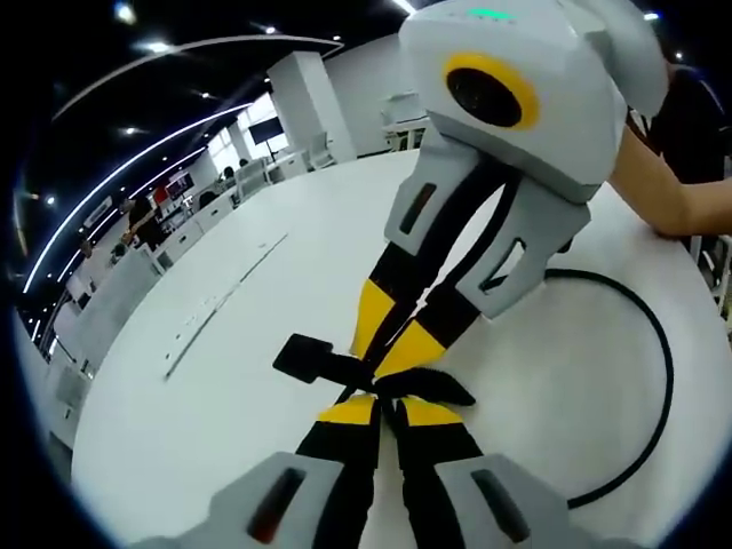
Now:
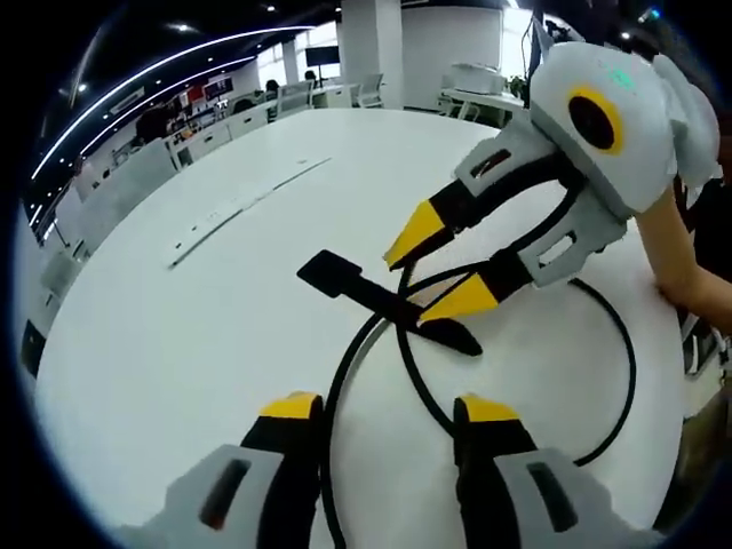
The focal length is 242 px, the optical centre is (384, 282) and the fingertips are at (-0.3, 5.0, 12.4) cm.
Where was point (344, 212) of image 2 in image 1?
[308, 287]
